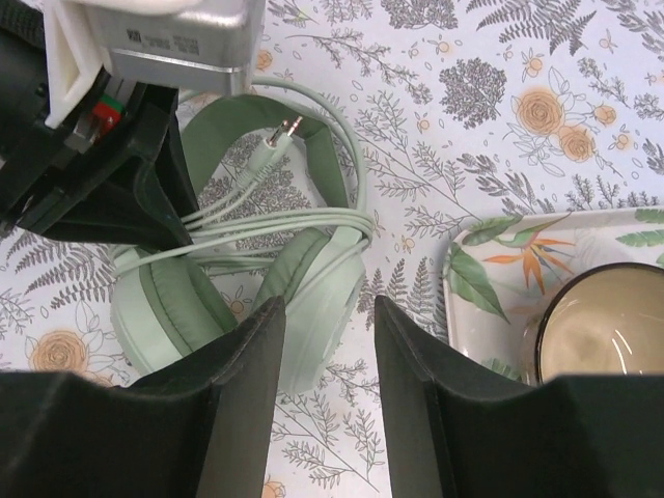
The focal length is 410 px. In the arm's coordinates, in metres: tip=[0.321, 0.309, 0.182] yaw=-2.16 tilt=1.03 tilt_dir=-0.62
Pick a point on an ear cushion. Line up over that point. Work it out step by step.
Ear cushion: pixel (286, 272)
Spot straight below the gripper: (323, 309)
Error right in the image ≈ -0.020 m
Error up in the image ≈ 0.021 m
Image right, in the arm's axes = (cos(yaw), sin(yaw)) = (cos(-2.16), sin(-2.16)) = (-0.556, -0.831)
Image up, in the arm's axes = (-sin(yaw), cos(yaw)) = (0.831, -0.556)
Move = error right * image right + error up * image up = -0.020 * (-0.556, -0.831) + 0.021 * (0.831, -0.556) = (0.029, 0.005) m
Target = tip + move = (0.321, 0.309) + (0.029, 0.005) = (0.350, 0.314) m
Distance to move = sqrt(0.029^2 + 0.005^2) = 0.029 m
Lined up before the move (within 0.02 m)? 0.029 >= 0.02, so no
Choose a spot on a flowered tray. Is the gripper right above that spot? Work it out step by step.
Flowered tray: pixel (510, 261)
Spot straight below the gripper: (323, 309)
Error right in the image ≈ 0.150 m
Error up in the image ≈ 0.040 m
Image right, in the arm's axes = (cos(yaw), sin(yaw)) = (cos(-2.16), sin(-2.16)) = (-0.556, -0.831)
Image up, in the arm's axes = (-sin(yaw), cos(yaw)) = (0.831, -0.556)
Move = error right * image right + error up * image up = 0.150 * (-0.556, -0.831) + 0.040 * (0.831, -0.556) = (-0.050, -0.147) m
Target = tip + move = (0.321, 0.309) + (-0.050, -0.147) = (0.271, 0.162) m
Distance to move = sqrt((-0.050)^2 + (-0.147)^2) = 0.155 m
Lined up (within 0.02 m)? 0.155 >= 0.02, so no
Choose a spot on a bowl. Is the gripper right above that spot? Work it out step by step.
Bowl: pixel (600, 326)
Spot straight below the gripper: (323, 309)
Error right in the image ≈ 0.209 m
Error up in the image ≈ -0.009 m
Image right, in the arm's axes = (cos(yaw), sin(yaw)) = (cos(-2.16), sin(-2.16)) = (-0.556, -0.831)
Image up, in the arm's axes = (-sin(yaw), cos(yaw)) = (0.831, -0.556)
Move = error right * image right + error up * image up = 0.209 * (-0.556, -0.831) + (-0.009) * (0.831, -0.556) = (-0.124, -0.169) m
Target = tip + move = (0.321, 0.309) + (-0.124, -0.169) = (0.197, 0.140) m
Distance to move = sqrt((-0.124)^2 + (-0.169)^2) = 0.210 m
Lined up (within 0.02 m)? 0.210 >= 0.02, so no
